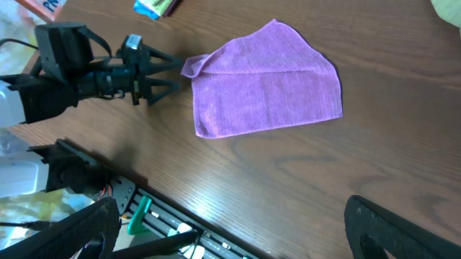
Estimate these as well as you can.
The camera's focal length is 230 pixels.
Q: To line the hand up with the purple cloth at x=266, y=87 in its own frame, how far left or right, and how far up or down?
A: Move the gripper 0.077 meters to the right and 0.052 meters down.
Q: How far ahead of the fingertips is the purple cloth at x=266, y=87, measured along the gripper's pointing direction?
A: Still 0.405 meters.
